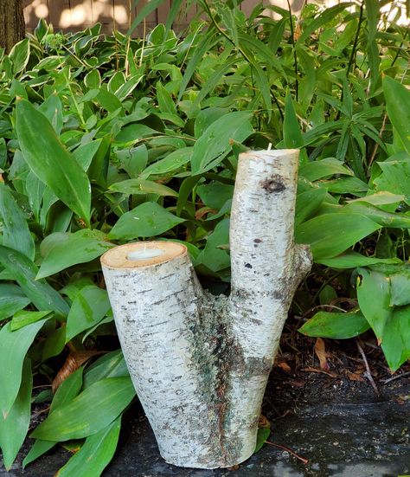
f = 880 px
<question>Is the breadth of the birch log smaller than 0.13 m? True or false?</question>
<answer>false</answer>
<question>The upright branch stub width? Roughly is fine. Reply in plain English.</question>
<answer>About 0.07 m, judging by the image.</answer>
<question>how long is the cut log end near <142, 254>
Roughly is fine. Reply in plain English.</question>
<answer>close to 0.09 m</answer>
<question>Whats the length of the green leaf near <52, 160>
Roughly is fine. Reply in plain English.</question>
<answer>Roughly 0.16 m.</answer>
<question>How long is it, the white candle near <144, 254>? Roughly is fine. Reply in plain English.</question>
<answer>My estimate is 0.04 m.</answer>
<question>What distance separates the cut log end near <142, 254> from the camera? Roughly is fine. Reply in plain English.</question>
<answer>Looks like 0.90 m.</answer>
<question>Estimate depth: the white candle near <144, 254>. Roughly is fine. Reply in plain English.</question>
<answer>The white candle near <144, 254> sits about 0.90 m away.</answer>
